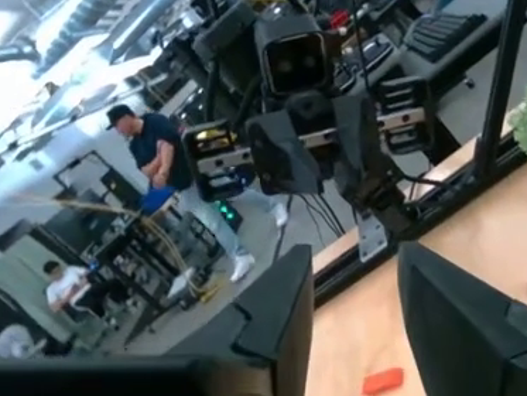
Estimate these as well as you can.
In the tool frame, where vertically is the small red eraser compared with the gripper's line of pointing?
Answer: 320 millimeters down.
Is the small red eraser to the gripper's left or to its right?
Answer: Right.
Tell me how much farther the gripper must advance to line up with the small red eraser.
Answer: 290 millimeters.
